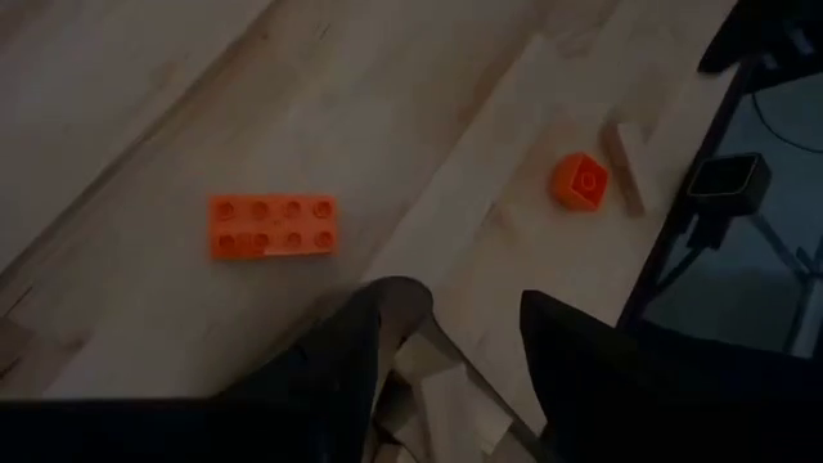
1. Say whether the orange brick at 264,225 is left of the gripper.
Yes
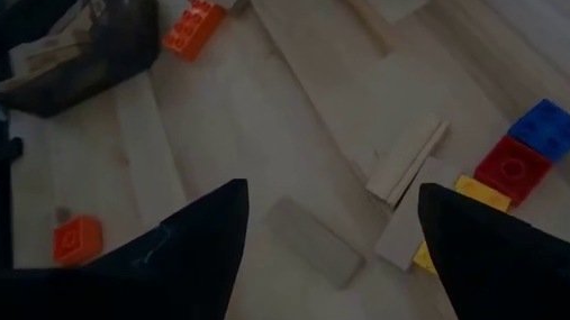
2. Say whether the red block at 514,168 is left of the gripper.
No
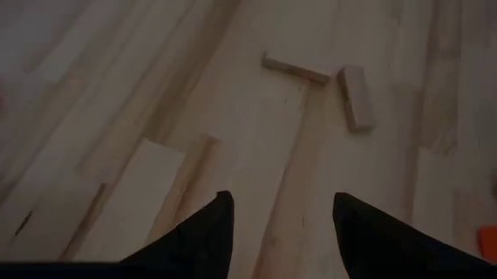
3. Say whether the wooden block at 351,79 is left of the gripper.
No
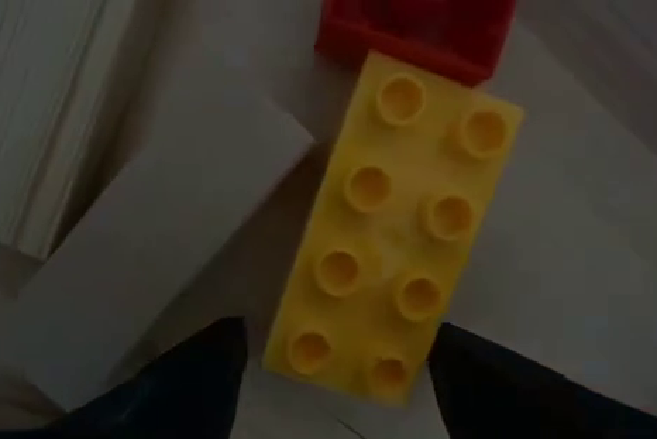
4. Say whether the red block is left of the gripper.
No
